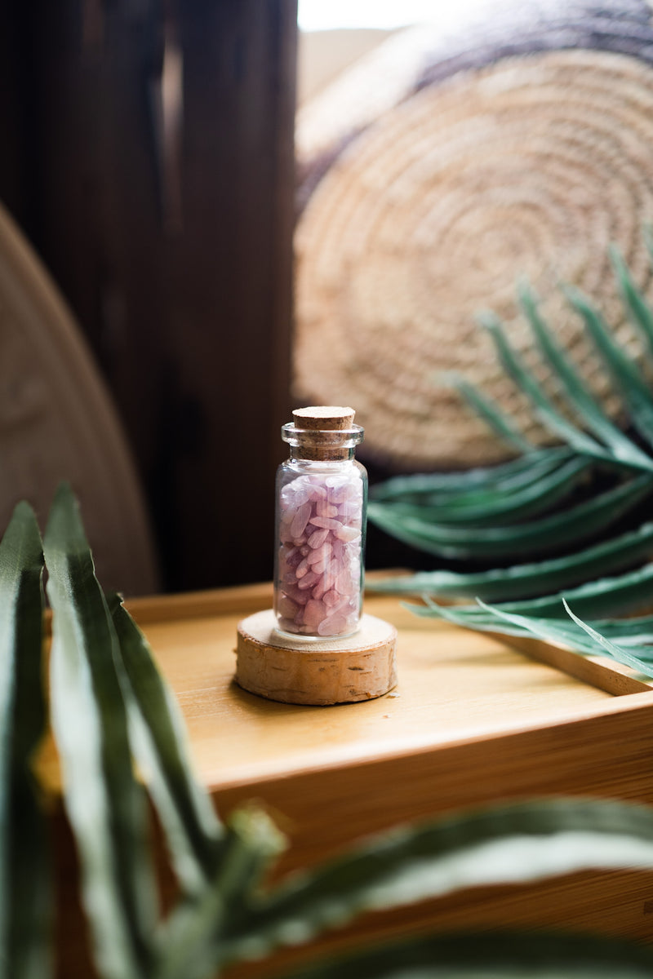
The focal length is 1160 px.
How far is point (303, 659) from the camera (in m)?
0.275
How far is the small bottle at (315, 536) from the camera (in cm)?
27.8
